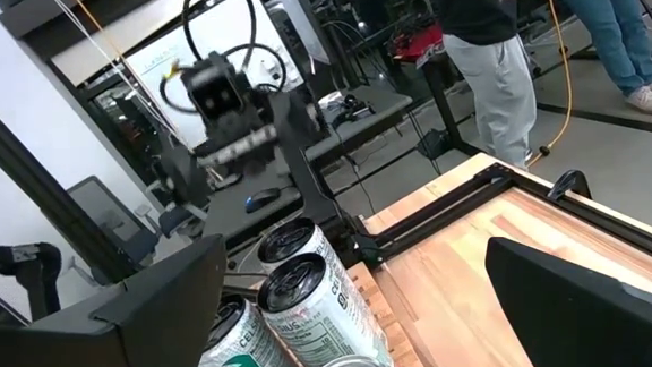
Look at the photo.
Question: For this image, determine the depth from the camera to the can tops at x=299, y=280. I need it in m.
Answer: 0.246 meters

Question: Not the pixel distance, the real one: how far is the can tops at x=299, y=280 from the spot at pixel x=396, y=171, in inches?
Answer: 106.1 inches

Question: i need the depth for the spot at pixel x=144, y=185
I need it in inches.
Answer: 134.8 inches

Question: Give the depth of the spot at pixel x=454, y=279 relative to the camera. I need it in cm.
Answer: 61.1 centimeters

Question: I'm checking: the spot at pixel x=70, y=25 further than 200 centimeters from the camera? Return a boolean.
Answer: True

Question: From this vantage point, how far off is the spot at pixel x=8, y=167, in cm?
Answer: 55.5 centimeters

